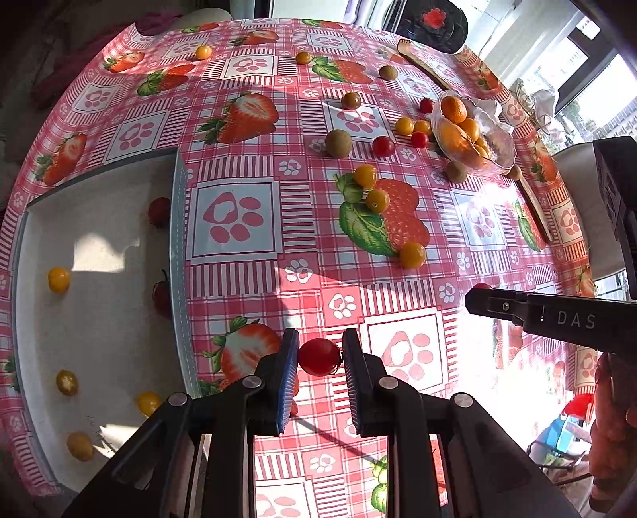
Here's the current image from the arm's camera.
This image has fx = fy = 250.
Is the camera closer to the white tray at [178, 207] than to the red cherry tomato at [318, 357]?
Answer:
no
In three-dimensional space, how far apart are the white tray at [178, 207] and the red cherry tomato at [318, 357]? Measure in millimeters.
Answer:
about 140 mm
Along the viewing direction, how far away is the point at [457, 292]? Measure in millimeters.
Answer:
about 202 mm
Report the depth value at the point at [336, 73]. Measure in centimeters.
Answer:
about 25.9 cm
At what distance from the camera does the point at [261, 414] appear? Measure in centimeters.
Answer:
about 6.4 cm
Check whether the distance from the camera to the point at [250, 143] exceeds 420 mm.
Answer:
no
